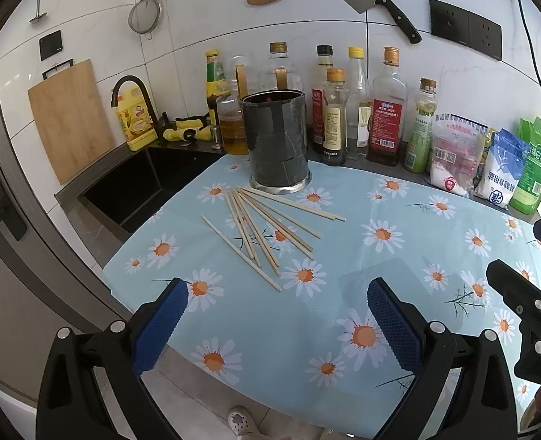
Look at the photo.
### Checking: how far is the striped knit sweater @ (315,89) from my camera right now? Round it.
I can't see the striped knit sweater here.

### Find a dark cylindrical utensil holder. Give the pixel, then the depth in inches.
(277,141), 13 inches

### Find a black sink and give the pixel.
(129,192)

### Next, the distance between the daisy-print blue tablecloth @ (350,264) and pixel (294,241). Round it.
My estimate is 3 inches.

